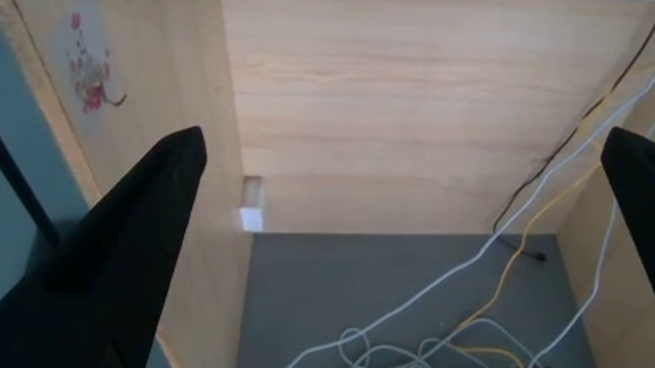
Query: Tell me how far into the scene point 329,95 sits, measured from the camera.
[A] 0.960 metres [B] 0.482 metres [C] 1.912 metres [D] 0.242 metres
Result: [A]
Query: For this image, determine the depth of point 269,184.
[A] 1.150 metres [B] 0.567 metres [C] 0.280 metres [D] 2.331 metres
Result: [A]
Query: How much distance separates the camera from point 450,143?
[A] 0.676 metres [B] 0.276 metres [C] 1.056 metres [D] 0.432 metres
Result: [C]
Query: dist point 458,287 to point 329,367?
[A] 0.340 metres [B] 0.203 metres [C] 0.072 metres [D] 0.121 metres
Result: [A]
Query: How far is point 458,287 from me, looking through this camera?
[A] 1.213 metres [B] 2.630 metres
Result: [A]
